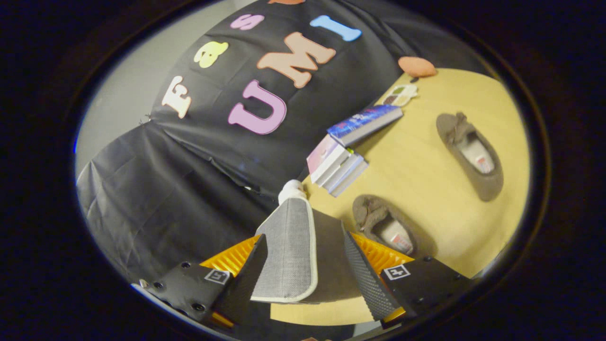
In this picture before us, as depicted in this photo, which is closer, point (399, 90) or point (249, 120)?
point (399, 90)

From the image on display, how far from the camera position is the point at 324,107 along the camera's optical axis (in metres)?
0.749

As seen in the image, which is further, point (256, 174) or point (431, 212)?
point (256, 174)

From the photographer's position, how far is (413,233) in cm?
22.4

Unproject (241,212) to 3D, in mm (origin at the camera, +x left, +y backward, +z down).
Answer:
(376, -829, 239)

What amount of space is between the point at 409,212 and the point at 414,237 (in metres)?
0.065

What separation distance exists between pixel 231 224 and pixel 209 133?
65.4 centimetres

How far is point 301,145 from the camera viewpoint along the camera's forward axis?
0.890m

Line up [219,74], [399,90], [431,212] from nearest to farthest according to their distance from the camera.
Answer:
[431,212] → [399,90] → [219,74]

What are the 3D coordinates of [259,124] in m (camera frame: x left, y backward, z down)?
(0.268, -0.811, -0.338)

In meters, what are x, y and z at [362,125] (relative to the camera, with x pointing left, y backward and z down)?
(-0.170, -0.426, -0.179)

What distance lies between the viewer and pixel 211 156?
89.3 cm

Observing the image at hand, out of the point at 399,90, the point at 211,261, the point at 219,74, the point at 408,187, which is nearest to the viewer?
the point at 211,261

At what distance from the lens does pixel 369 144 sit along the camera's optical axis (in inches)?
20.98

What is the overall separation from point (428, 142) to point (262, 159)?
2.847 ft

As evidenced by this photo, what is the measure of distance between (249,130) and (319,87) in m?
0.478

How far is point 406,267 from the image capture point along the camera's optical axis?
6.3cm

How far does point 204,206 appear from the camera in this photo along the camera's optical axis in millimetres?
653

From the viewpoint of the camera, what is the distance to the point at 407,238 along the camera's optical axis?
0.223 metres

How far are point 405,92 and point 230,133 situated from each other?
96.3 cm

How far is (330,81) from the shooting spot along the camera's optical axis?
2.144 feet

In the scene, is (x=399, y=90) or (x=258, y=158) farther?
(x=258, y=158)

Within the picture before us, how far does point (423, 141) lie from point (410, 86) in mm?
402
